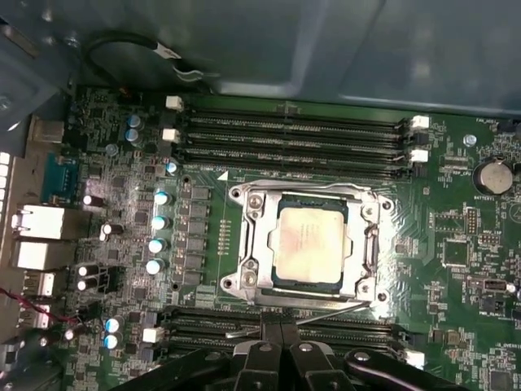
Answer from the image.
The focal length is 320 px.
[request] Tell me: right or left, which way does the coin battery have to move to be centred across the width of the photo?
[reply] left
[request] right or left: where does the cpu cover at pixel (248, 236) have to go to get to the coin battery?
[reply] right
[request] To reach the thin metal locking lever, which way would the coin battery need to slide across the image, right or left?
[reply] left
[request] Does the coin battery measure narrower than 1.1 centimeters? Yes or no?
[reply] no
